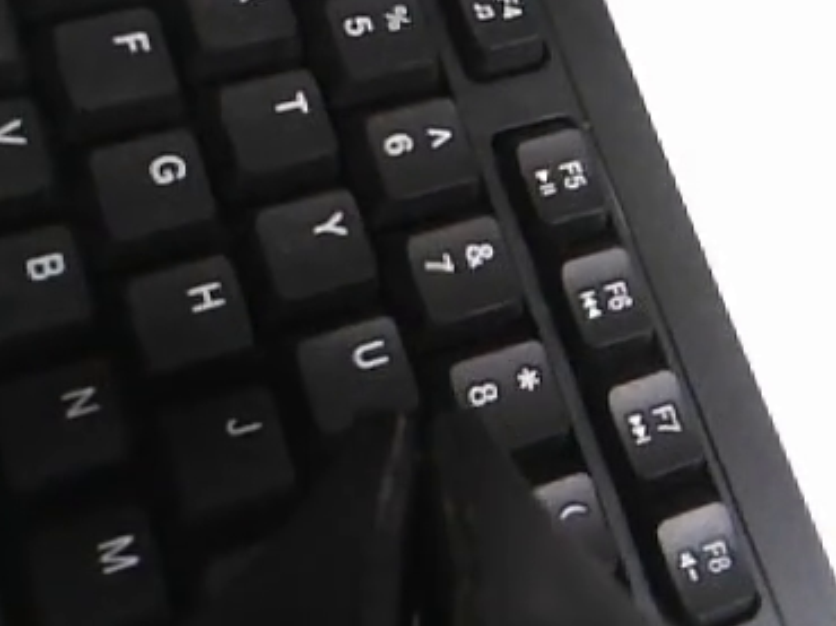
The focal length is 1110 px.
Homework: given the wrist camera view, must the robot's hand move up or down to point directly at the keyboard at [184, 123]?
up
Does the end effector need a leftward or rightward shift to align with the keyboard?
left
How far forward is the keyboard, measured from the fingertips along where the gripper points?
5.3 centimeters
